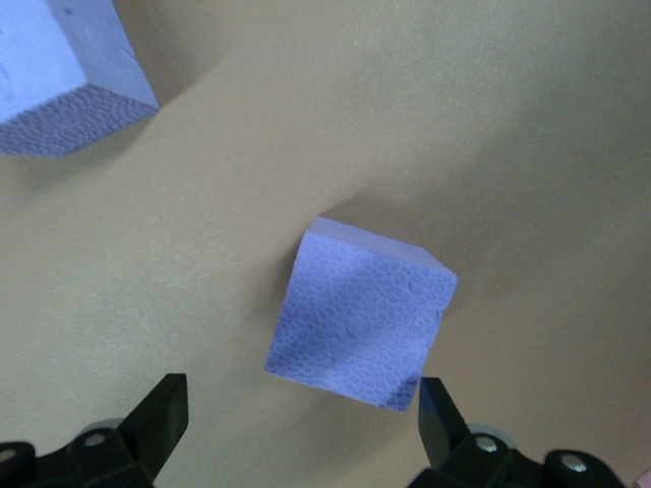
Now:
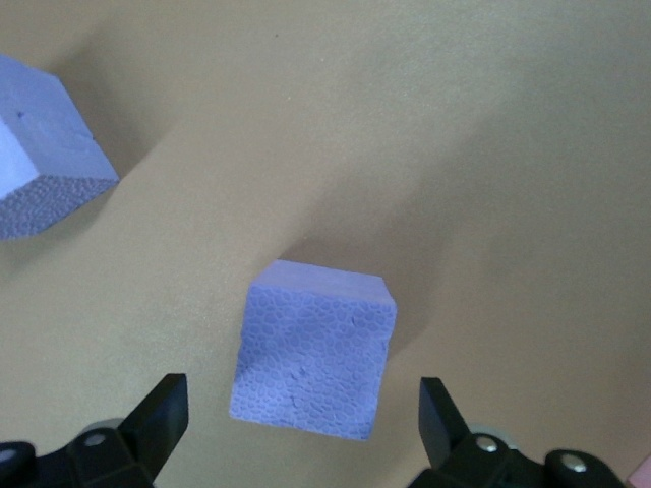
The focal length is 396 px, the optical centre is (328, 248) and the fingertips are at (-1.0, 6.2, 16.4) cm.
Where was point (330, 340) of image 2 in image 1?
[383, 304]
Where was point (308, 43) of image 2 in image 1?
out of view
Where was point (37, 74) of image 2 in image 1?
out of view
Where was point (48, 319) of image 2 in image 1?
[64, 249]
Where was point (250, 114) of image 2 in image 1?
[311, 55]
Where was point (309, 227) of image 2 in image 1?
[357, 186]
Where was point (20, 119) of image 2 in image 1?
[69, 17]
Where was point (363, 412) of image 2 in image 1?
[405, 382]
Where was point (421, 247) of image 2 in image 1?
[470, 223]
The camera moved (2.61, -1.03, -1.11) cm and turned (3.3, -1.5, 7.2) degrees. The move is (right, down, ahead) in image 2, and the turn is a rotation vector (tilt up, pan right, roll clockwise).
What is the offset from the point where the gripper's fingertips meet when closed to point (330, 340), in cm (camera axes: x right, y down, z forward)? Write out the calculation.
In image 1: (383, 304)
Lens distortion: small
With the camera's turn undone = (383, 304) rotated by (-3.3, 1.5, -7.2) degrees = (402, 320)
Shift in x = 402 - 330 = 72 px
Pixels from centre = 402 - 328 = 74 px
Depth = (focal length · move right - pixels from centre · move ahead) / shift = (396 · 2.61 - 74 · (-1.11)) / 72 = (1033.56 - (-82.14)) / 72 = 1115.7 / 72 = 15.5 cm
Right of the camera = (x - centre x) · depth / focal length = (330 - 328) · 15.5 / 396 = 0.1 cm
Down from the camera = (y - centre y) · depth / focal length = (340 - 248) · 15.5 / 396 = 3.6 cm
Offset = (right, down, depth) - fingertips = (0.1, 3.6, 15.5) - (-1.0, 6.2, 16.4) = (1.1, -2.6, -0.9) cm
Between the fingers? no
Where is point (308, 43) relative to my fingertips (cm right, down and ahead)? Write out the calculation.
In image 1: out of view, so can't triangulate
Depth by eye ≈ 19.9 cm
Right of the camera = (x - centre x) · depth / focal length = (308 - 328) · 19.9 / 396 = -1.0 cm
Down from the camera = (y - centre y) · depth / focal length = (43 - 248) · 19.9 / 396 = -10.3 cm
Offset = (right, down, depth) - fingertips = (-1.0, -10.3, 19.9) - (-1.0, 6.2, 16.4) = (0.0, -16.5, 3.5) cm
Between the fingers? no
